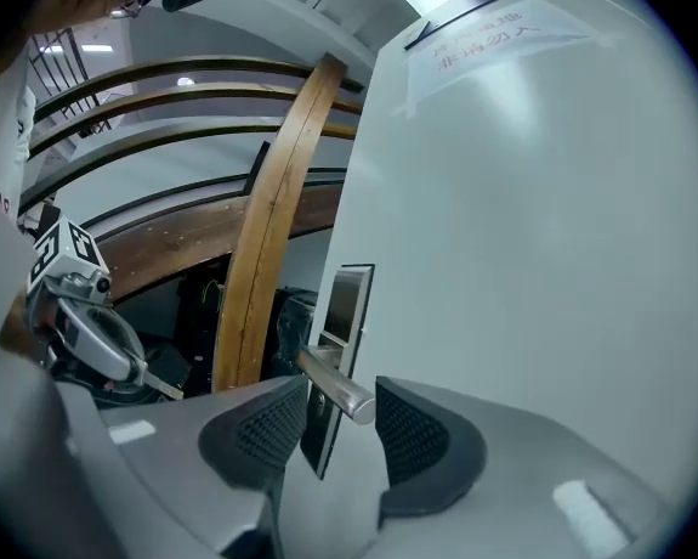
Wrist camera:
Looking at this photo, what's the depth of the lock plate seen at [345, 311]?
Looking through the camera, the lock plate seen at [345, 311] is about 24.2cm away.
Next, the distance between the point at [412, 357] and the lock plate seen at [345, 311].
The lock plate seen at [345, 311] lies at a distance from the point at [412, 357] of about 10.8cm.
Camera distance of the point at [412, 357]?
The estimated depth of the point at [412, 357] from the camera is 16.1cm.
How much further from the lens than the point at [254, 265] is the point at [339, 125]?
Taking the point at [254, 265] as the reference, the point at [339, 125] is farther away by 25.0cm.
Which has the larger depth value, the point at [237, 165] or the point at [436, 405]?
Of the pair the point at [237, 165] and the point at [436, 405], the one farther out is the point at [237, 165].
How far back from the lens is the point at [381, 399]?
The point at [381, 399] sits 9.3cm from the camera.
